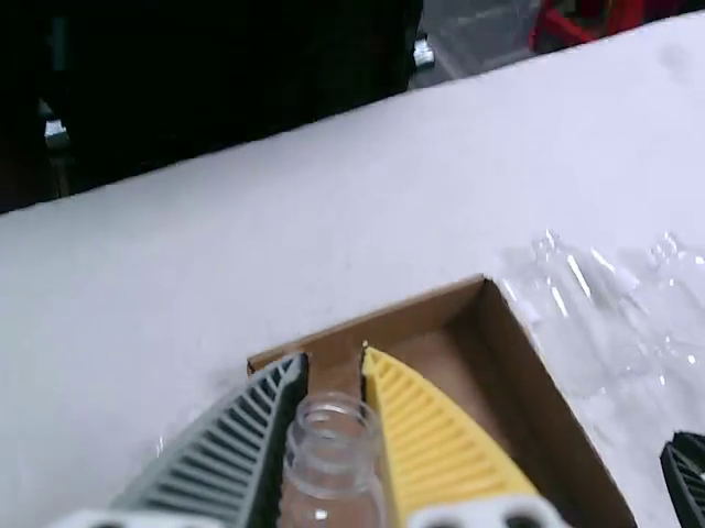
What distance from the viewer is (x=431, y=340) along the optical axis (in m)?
0.33

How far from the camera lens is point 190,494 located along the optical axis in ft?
0.26

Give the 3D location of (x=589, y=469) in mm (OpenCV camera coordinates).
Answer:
(121, 104, 256)

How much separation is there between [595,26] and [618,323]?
1.25 meters

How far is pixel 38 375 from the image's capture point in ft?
1.08

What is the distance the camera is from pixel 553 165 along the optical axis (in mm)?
395

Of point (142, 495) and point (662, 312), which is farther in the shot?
point (662, 312)

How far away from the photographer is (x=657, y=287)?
341 mm

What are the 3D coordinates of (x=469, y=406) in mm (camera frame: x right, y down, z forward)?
(72, 88, 310)

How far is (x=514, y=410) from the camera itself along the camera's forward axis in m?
0.31

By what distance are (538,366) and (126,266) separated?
0.955ft

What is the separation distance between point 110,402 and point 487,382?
9.47 inches

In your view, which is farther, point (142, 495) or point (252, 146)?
point (252, 146)

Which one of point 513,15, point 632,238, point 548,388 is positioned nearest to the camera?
point 548,388

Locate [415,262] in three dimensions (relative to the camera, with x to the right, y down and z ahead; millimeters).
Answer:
(45, -3, 359)

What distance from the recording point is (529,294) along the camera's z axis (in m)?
0.34

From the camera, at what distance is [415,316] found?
0.994 ft

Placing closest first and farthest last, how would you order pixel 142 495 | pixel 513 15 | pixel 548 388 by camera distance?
pixel 142 495 < pixel 548 388 < pixel 513 15

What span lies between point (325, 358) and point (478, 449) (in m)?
0.21

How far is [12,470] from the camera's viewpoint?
298 mm

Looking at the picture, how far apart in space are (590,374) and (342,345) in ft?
0.52

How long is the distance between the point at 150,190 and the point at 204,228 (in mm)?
62

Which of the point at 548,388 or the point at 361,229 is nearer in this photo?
the point at 548,388
